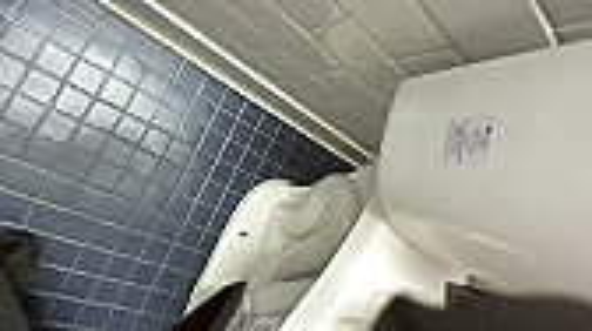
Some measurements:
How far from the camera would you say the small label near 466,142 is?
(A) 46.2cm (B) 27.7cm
(B)
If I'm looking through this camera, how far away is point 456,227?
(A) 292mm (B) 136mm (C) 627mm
(A)
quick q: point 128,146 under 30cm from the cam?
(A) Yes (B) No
(B)
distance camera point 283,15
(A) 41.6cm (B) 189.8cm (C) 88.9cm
(A)
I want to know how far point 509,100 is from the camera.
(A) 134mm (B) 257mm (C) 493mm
(B)
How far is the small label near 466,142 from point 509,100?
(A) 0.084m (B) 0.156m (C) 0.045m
(C)
